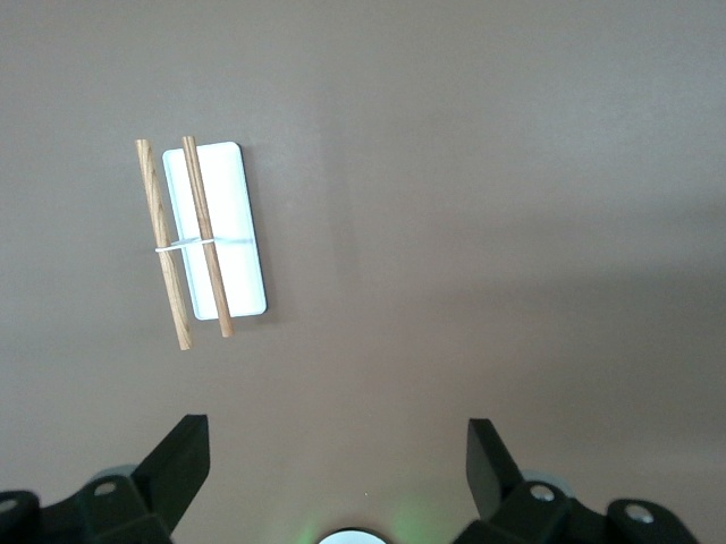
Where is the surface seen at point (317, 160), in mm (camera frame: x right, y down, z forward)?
(-67, -157, 592)

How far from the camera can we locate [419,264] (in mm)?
616

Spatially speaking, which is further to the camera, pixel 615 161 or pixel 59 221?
pixel 59 221

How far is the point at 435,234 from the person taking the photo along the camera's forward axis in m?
0.606

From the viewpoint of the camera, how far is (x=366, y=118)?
0.578 metres

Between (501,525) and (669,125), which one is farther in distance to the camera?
(669,125)

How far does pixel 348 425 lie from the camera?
67.3 cm

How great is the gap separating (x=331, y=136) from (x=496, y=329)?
13.91 inches

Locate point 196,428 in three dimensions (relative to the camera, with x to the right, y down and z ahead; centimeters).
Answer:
(-5.5, 4.9, 14.1)

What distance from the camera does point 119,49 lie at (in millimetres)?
573

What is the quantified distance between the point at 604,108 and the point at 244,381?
628mm

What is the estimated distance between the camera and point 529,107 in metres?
0.566

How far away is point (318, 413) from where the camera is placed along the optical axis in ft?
2.201

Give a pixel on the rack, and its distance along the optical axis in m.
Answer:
(207, 238), 0.517 m

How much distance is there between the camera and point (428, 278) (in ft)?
2.033

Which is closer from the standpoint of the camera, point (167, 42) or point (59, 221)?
point (167, 42)

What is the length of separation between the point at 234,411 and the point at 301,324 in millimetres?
180

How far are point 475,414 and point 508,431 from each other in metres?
0.058
